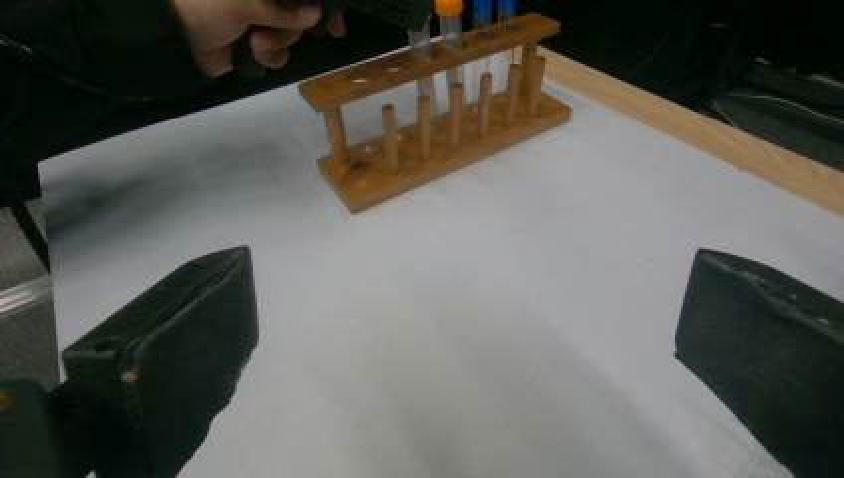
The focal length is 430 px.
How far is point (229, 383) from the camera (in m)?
0.076
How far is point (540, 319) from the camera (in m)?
0.270
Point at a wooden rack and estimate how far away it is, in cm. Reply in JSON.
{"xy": [373, 170], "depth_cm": 35.9}
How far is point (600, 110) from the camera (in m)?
0.439
